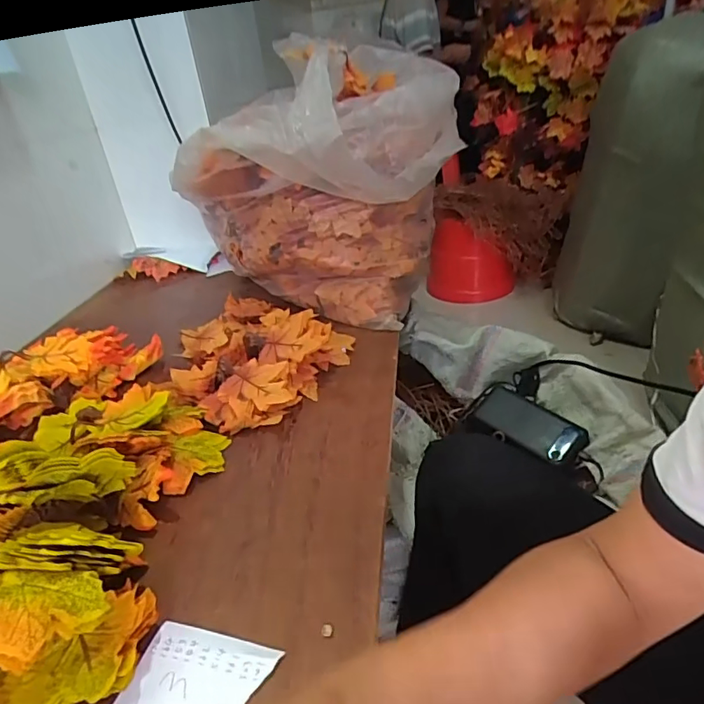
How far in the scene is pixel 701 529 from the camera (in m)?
0.254

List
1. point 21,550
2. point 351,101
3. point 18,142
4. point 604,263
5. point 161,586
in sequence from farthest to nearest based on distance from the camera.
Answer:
point 604,263 → point 18,142 → point 351,101 → point 161,586 → point 21,550

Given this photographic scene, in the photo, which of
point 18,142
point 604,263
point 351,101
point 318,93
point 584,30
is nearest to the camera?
point 318,93

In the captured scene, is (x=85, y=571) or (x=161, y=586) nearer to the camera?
(x=85, y=571)

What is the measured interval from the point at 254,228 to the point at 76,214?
57.3 centimetres

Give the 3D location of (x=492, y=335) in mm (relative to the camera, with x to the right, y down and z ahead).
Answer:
(232, -28, 841)

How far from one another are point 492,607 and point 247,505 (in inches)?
10.91

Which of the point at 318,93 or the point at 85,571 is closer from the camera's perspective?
the point at 85,571

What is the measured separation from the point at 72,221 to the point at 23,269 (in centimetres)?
16.5

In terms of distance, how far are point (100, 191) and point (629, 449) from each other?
1.185 metres

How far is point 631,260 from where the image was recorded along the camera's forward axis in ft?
4.437

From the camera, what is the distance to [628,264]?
4.464 ft

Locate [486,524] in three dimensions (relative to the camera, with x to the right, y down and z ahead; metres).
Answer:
(0.118, 0.152, 0.448)

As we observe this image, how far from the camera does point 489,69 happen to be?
1886mm

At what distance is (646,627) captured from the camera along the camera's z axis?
11.78 inches

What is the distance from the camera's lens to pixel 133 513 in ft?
1.583

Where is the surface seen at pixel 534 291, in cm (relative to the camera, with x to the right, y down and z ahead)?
(69.3, -22.9, 194.0)

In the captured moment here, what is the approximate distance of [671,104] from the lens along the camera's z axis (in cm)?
115.6

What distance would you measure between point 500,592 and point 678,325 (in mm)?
1058

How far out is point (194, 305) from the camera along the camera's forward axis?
1.075 metres

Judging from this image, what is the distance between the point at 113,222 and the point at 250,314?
576 millimetres

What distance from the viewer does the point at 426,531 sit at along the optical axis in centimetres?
45.1

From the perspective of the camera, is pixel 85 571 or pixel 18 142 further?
pixel 18 142
